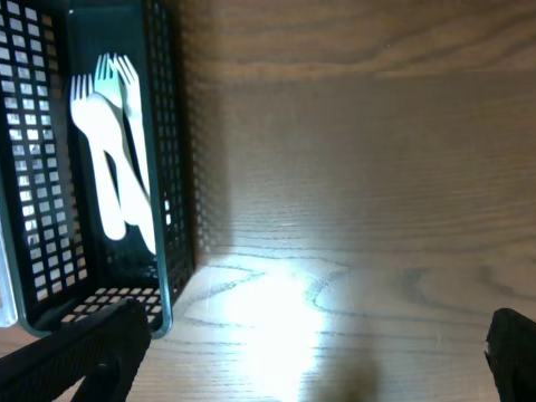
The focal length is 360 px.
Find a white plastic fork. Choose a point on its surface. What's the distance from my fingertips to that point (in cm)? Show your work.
Where the fingertips would meet: at (314, 332), depth ≈ 9.5 cm
White plastic fork: at (80, 83), depth ≈ 33.1 cm
Ahead = object depth - fingertip depth = 33.1 - 9.5 = 23.6 cm
Right of the fingertips ≈ -21.5 cm
Down from the fingertips ≈ -14.2 cm
Straight-line distance = √(ahead² + right² + down²) = √(23.6² + (-21.5)² + (-14.2)²) = 34.9 cm
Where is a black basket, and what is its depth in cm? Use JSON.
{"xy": [39, 39], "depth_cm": 30.2}
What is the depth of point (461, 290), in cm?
35.3
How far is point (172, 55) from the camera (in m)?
0.319
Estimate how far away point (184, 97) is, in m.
0.338
